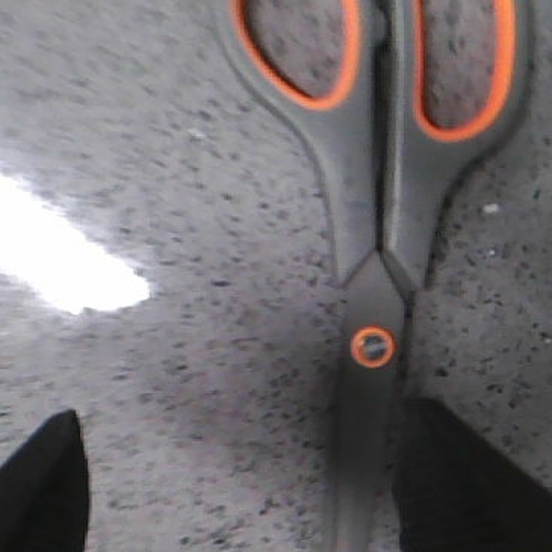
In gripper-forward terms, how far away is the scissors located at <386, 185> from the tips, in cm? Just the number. 8.5
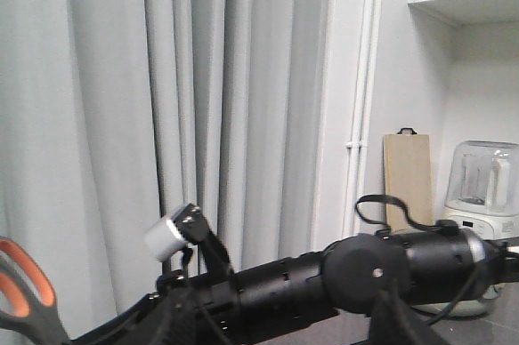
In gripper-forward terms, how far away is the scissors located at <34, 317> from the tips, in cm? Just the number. 15.8
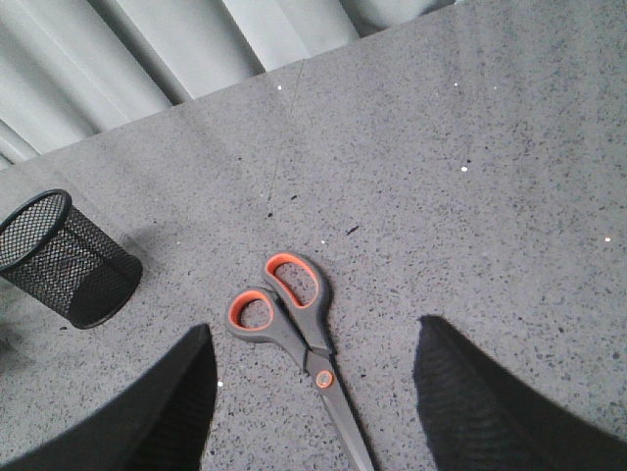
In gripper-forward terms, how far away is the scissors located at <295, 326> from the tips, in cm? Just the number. 18.6
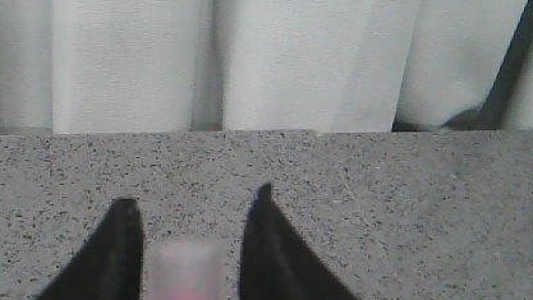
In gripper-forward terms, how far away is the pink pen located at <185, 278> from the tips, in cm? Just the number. 16.2
